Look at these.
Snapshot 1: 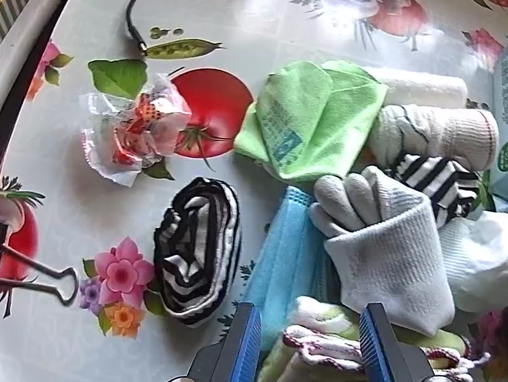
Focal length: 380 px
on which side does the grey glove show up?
Right.
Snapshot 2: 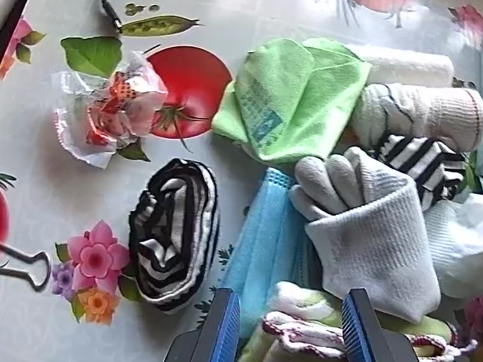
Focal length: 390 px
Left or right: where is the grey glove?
Right.
